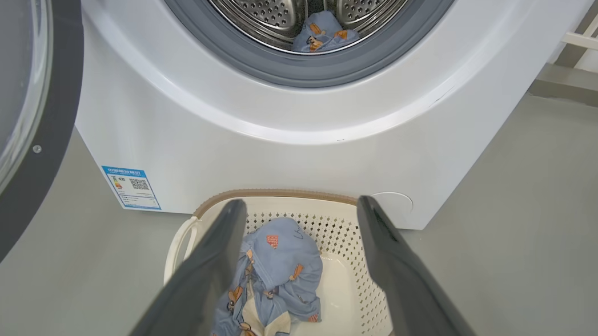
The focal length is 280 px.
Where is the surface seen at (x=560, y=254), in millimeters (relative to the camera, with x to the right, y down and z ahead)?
(545, 181, 550)

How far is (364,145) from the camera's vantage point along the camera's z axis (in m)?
0.387

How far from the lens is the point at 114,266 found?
0.455 metres

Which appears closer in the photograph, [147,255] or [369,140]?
[369,140]

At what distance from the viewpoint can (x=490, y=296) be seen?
473mm

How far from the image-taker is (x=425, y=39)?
0.970 ft

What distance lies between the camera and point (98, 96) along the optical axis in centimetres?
33.4

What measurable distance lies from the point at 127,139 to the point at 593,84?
66.75 inches

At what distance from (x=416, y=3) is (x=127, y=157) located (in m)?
0.423

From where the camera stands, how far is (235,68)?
12.87 inches

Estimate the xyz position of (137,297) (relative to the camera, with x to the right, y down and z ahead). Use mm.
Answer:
(-240, 193, 425)

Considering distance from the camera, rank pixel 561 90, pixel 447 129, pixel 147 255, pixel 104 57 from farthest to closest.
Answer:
pixel 561 90 > pixel 147 255 > pixel 447 129 > pixel 104 57

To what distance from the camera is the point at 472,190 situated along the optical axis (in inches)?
25.79

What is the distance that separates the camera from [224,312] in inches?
15.62

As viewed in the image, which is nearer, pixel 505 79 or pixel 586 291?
pixel 505 79

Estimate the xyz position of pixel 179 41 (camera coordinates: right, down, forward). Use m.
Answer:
(-0.131, -0.138, 0.302)

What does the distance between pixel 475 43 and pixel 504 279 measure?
0.441 m

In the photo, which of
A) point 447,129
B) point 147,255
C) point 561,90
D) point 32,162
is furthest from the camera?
point 561,90

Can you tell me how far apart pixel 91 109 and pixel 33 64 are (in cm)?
23.5

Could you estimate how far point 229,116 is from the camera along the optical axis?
1.209ft

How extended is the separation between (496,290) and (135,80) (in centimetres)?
64.5

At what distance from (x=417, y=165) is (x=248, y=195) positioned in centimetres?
25.8

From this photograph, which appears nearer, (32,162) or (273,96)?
(32,162)
